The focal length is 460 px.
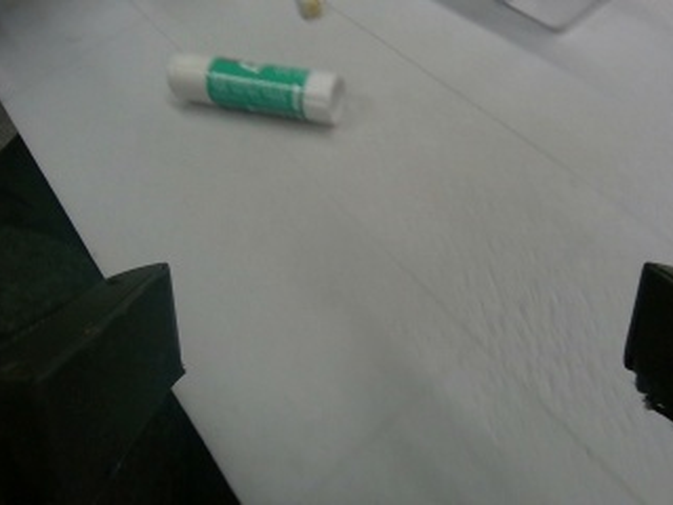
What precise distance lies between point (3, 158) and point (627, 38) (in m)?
0.448

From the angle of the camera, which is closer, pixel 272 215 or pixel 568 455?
pixel 568 455

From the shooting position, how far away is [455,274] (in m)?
0.198

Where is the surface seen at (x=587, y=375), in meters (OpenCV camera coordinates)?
(0.097, 0.048, 0.171)

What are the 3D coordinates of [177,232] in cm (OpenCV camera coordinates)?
(-7.9, -1.0, 23.2)

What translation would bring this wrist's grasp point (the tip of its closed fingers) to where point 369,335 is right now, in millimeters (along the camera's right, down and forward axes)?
(-1, 29, 80)

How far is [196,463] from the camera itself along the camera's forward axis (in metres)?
0.182

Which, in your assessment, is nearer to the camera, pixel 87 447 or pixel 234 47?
pixel 87 447

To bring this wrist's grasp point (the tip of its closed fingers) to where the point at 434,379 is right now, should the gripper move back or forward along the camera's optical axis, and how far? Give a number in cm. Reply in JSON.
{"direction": "forward", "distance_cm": 6.8}

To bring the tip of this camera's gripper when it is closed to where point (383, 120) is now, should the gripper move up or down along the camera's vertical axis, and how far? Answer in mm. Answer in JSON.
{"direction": "up", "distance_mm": 77}

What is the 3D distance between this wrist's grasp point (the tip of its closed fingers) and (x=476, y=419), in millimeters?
91

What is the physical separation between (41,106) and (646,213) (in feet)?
1.124

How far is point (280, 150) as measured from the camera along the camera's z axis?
24.5 cm

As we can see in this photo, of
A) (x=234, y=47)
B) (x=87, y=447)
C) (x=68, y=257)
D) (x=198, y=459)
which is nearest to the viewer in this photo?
(x=87, y=447)

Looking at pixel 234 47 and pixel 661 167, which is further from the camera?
pixel 234 47

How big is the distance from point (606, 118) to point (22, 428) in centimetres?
25.6

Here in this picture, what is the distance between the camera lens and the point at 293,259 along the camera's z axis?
214 millimetres

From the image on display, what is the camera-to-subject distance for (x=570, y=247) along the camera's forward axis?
0.639ft

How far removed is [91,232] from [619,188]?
0.259 metres

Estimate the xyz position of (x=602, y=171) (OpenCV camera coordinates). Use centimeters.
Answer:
(12.6, -3.8, 20.9)

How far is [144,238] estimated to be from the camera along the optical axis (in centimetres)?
23.3

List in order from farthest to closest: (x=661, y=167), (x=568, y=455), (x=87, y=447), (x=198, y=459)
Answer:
(x=661, y=167), (x=198, y=459), (x=568, y=455), (x=87, y=447)

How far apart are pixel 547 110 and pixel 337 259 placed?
0.134 m

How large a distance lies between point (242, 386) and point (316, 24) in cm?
22.3

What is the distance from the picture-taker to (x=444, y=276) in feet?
0.651

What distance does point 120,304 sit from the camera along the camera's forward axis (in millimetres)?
74

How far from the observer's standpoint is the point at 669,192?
199 mm
